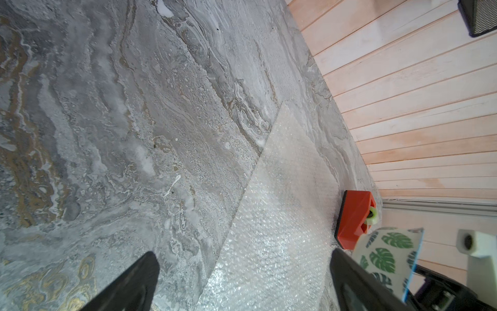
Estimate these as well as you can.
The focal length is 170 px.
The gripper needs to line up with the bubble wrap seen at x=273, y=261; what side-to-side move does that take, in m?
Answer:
Right: 0.051 meters
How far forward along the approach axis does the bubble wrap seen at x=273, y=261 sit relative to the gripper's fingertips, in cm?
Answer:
About 13.1 centimeters
